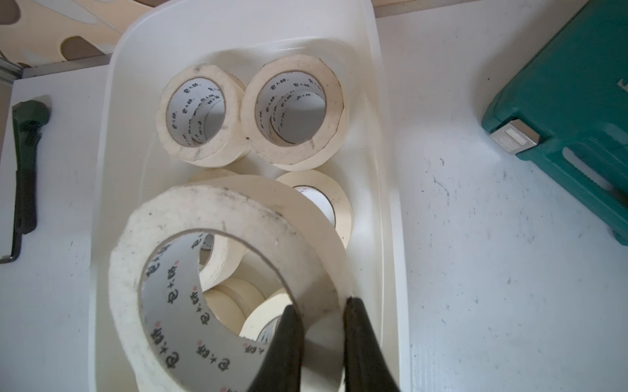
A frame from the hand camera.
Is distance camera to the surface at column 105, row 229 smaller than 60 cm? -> yes
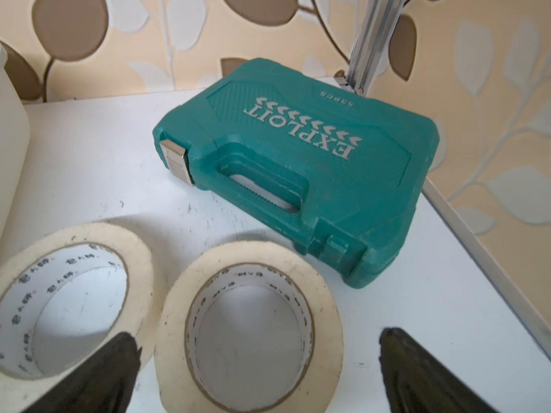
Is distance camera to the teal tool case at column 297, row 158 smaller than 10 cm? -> no
